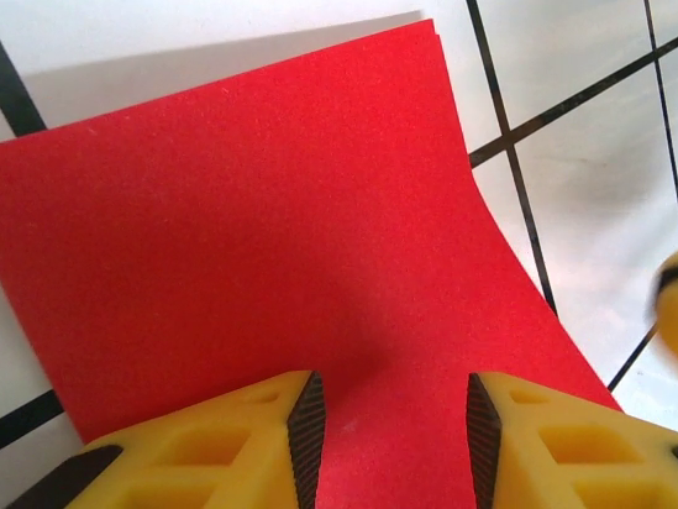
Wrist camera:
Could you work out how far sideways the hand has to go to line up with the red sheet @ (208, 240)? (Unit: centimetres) 3.2 cm left
